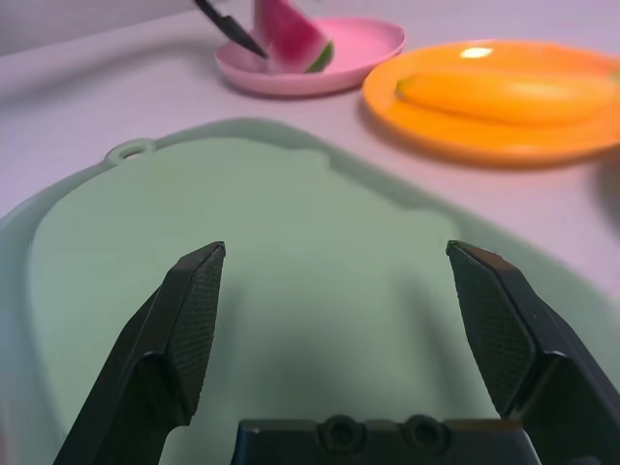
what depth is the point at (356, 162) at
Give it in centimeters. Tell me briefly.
The camera is 25.2 cm from the point at (356, 162).
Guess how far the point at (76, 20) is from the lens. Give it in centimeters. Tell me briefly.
It's roughly 77.1 cm from the lens.
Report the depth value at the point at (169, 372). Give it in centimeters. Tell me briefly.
8.0 cm or so.
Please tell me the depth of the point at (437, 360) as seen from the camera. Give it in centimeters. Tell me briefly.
It's about 14.3 cm away.
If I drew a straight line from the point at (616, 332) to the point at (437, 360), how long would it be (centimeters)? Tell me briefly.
That's roughly 6.9 cm.
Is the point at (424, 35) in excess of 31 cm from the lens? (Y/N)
Y
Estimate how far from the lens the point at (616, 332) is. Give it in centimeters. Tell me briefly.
Roughly 14.3 cm from the viewpoint.
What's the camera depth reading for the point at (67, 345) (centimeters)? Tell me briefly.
It's roughly 16.5 cm from the lens.
